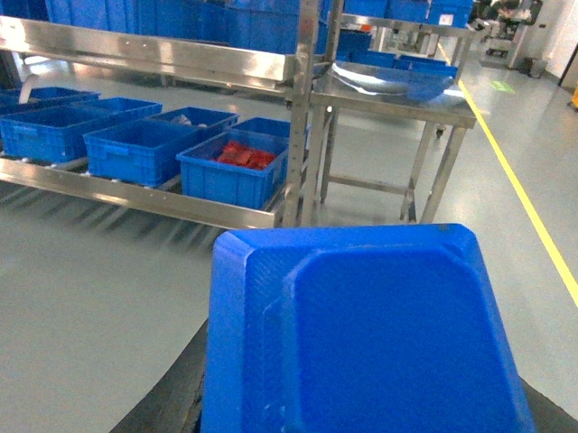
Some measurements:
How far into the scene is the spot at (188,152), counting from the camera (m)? 1.403 metres
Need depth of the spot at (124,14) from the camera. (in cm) 112.4 centimetres
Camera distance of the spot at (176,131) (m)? 1.777 metres
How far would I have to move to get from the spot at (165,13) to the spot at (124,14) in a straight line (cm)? 20.8 centimetres
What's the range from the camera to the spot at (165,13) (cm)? 129.3 centimetres
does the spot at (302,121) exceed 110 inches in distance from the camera no
